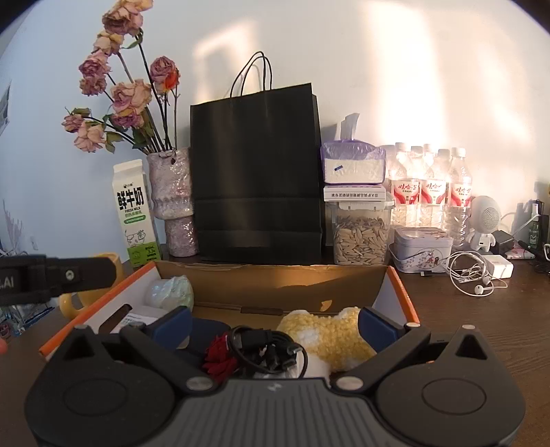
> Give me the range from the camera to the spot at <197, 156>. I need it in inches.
18.2 inches
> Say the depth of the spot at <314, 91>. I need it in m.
0.457 meters
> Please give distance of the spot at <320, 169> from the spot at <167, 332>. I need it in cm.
37.2 centimeters
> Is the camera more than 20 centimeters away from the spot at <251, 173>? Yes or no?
Yes
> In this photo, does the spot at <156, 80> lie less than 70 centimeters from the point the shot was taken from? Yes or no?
Yes
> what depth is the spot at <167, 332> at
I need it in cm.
10.0 centimeters
